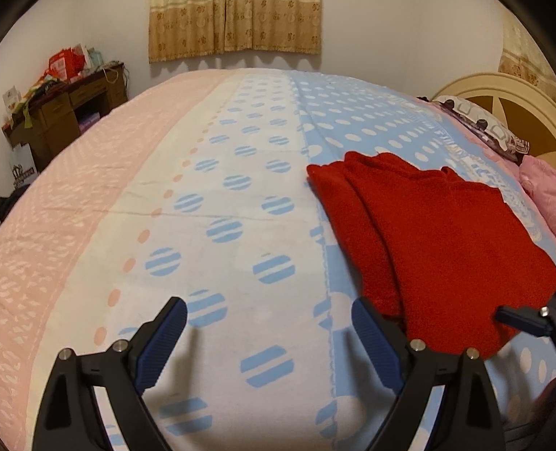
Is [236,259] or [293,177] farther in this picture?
[293,177]

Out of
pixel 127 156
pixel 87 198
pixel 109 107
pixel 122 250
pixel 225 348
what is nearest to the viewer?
pixel 225 348

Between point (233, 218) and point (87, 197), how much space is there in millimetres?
175

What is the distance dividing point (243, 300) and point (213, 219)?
75 millimetres

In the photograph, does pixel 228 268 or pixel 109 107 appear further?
pixel 109 107

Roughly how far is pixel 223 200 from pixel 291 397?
6.28 inches

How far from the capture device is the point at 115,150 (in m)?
0.248

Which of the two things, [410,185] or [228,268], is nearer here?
[228,268]

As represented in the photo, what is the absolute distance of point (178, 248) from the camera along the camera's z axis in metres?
0.148

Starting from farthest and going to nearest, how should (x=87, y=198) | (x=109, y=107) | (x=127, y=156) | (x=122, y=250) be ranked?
1. (x=109, y=107)
2. (x=127, y=156)
3. (x=87, y=198)
4. (x=122, y=250)

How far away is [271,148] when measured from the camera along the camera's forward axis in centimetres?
26.2

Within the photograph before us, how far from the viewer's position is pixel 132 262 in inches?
5.24

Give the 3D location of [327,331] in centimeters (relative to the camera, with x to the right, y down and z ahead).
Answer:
(2.9, 6.0, 11.4)

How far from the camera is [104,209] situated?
167mm

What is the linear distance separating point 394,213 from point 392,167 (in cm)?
7.9

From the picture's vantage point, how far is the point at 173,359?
0.306 feet

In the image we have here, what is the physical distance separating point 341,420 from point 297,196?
0.580 ft

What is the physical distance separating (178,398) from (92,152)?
1.194ft

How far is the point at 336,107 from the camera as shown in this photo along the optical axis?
423 mm

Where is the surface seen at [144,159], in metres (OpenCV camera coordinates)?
(-0.164, -0.085, 0.233)

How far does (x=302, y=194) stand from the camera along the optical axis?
0.668 ft

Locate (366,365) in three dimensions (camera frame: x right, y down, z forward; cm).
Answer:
(5.1, 7.8, 10.0)

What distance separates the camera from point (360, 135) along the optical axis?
325mm
